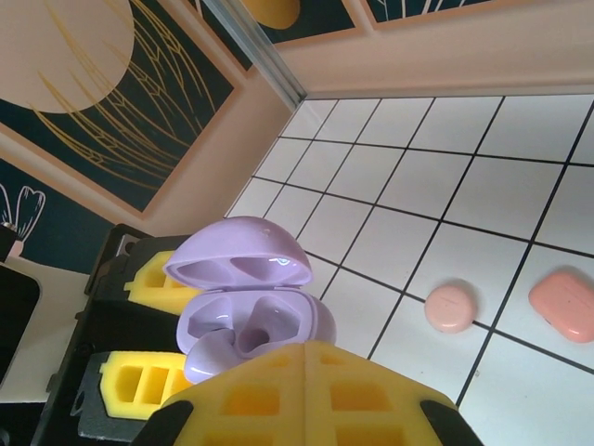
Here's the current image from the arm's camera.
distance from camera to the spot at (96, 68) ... 0.579m
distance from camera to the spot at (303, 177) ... 0.639m
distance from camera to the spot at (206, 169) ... 0.741m
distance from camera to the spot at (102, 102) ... 0.597m
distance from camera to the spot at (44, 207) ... 0.577m
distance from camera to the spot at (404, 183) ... 0.505m
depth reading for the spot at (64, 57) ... 0.549m
